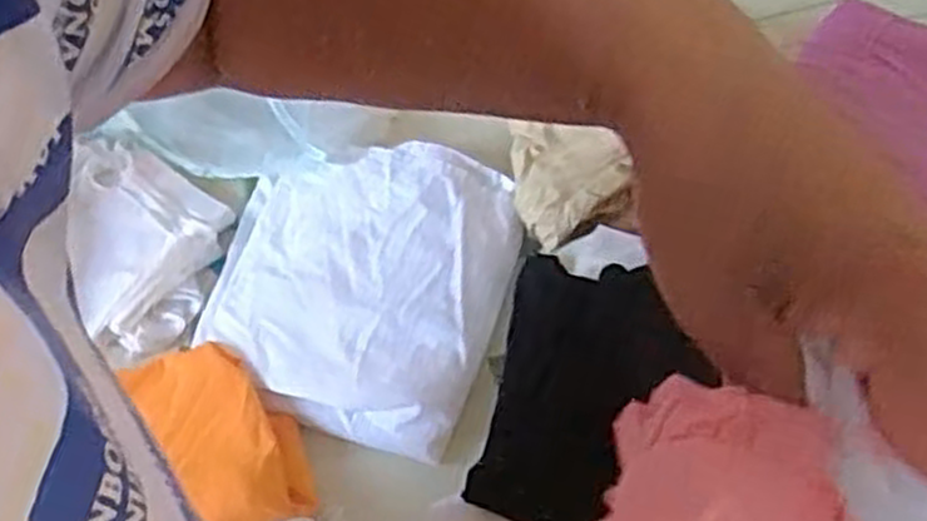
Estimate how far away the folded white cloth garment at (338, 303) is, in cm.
62.4
